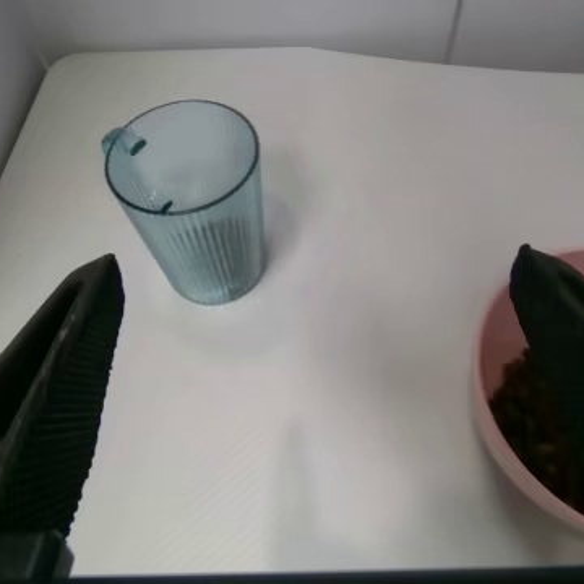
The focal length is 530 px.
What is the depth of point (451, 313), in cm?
33.9
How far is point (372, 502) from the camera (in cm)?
28.7
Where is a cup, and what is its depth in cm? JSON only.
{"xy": [182, 153], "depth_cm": 33.0}
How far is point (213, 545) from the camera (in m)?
0.28
